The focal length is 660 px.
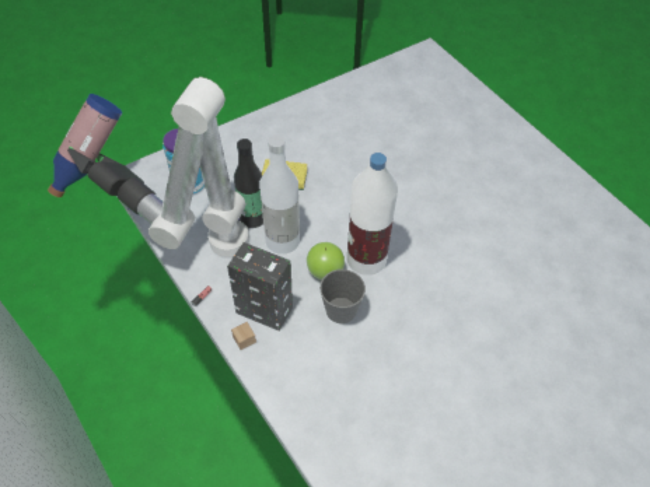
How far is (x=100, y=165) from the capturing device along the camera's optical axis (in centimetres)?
132.1

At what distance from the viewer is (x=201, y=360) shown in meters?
2.084

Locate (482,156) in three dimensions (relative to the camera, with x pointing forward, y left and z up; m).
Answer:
(1.637, -0.392, 0.218)

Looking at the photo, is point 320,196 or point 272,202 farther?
point 320,196

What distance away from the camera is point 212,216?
134.3 cm

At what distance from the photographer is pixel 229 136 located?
165.8 cm

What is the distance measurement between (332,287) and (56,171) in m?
0.605

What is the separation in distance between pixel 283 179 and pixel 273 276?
197 millimetres

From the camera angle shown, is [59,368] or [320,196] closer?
[320,196]

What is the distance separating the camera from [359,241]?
4.368 feet

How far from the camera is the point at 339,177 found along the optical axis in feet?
5.200

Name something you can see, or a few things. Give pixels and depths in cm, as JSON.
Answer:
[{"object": "cup", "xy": [342, 294], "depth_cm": 136.9}, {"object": "bottle", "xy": [371, 217], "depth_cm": 126.0}]

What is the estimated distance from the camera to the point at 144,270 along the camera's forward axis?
2.285 m

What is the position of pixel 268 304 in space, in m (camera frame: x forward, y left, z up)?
(1.262, 0.108, -0.116)

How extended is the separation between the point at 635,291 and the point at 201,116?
977 millimetres

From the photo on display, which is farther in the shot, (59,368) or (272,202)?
(59,368)

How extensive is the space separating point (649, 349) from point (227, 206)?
910mm

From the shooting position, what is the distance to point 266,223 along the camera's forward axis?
138.0cm
